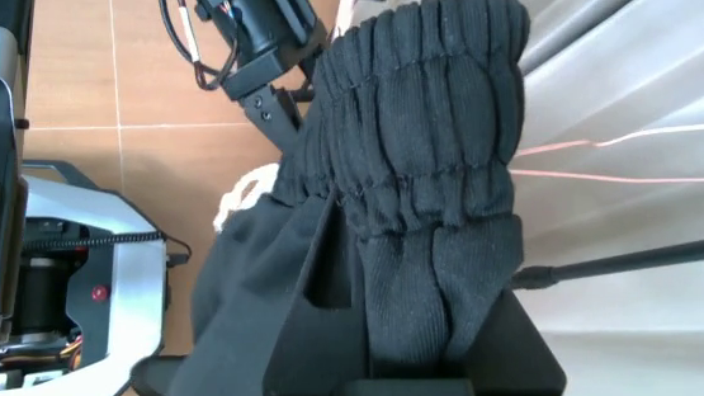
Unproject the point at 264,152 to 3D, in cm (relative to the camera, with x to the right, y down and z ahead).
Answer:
(-27.2, -13.9, 128.5)

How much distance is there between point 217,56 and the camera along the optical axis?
132.3cm

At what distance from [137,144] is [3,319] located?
2.874 feet

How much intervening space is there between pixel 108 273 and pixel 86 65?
0.663 meters

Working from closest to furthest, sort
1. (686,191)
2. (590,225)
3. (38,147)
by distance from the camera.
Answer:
(686,191), (590,225), (38,147)

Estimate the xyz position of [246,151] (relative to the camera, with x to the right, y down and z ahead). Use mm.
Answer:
(-322, -141, 1263)

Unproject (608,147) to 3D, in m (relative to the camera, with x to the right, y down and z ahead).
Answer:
(0.433, -0.085, 0.682)

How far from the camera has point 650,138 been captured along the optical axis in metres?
0.607

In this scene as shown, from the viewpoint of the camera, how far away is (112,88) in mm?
1164

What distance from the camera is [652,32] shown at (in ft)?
1.810

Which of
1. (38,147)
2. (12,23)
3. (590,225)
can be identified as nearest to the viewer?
(12,23)

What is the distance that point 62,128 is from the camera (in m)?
1.090

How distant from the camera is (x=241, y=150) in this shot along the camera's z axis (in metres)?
1.259

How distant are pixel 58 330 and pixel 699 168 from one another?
1.148 metres

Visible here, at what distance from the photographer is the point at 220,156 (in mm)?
1227

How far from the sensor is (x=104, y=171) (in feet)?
3.612

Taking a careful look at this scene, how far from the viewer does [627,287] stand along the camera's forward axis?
69.3 cm

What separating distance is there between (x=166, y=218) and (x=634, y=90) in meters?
1.091

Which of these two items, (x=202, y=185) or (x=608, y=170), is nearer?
(x=608, y=170)

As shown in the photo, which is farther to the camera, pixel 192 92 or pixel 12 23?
pixel 192 92

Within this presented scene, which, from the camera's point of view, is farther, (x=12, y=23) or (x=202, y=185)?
(x=202, y=185)

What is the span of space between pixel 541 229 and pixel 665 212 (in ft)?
0.833

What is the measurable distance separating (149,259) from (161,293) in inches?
3.08
